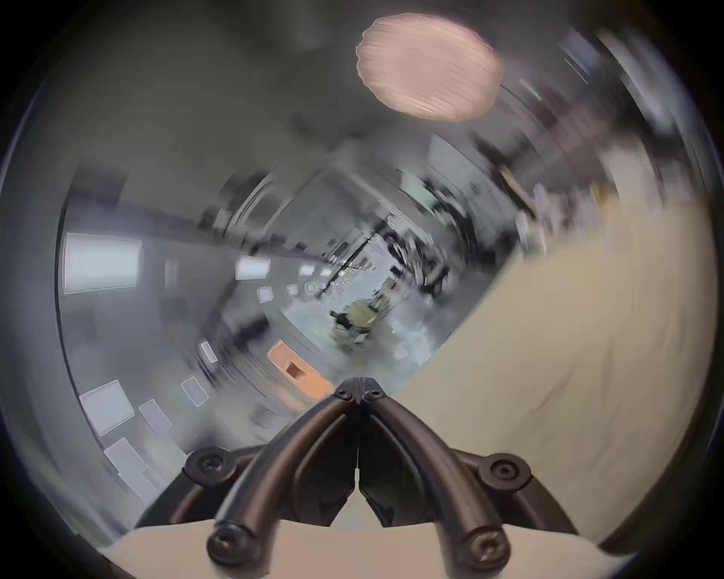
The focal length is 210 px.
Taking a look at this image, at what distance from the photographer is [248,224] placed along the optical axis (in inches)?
121.82

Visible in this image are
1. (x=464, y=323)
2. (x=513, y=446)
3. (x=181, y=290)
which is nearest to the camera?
(x=513, y=446)

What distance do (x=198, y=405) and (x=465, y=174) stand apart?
30.096ft

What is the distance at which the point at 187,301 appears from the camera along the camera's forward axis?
5101 millimetres

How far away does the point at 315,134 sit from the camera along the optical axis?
188.95 inches

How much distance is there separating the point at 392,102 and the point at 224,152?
4060 mm

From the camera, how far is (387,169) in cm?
596.9

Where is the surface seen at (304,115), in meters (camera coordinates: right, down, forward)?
(-1.422, -4.310, 3.978)

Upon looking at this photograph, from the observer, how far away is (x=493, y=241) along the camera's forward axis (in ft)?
7.804

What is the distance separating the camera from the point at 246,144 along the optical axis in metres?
3.526

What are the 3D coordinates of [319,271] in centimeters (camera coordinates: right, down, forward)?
(-160.9, -70.8, 785.4)

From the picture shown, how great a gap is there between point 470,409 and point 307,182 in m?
7.247

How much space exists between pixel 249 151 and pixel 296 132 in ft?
4.545

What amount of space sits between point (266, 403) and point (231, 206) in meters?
6.810

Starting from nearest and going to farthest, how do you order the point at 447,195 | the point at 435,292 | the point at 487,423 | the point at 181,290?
1. the point at 487,423
2. the point at 447,195
3. the point at 435,292
4. the point at 181,290

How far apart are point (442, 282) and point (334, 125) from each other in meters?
5.312

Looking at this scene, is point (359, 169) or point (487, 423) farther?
point (359, 169)

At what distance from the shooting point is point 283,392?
7153 millimetres

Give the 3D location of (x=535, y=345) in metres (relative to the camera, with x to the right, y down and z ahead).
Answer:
(0.516, 0.164, 0.488)

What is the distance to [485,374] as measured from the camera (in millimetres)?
618

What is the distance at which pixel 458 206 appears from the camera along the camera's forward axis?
2471 mm

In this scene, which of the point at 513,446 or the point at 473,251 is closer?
the point at 513,446
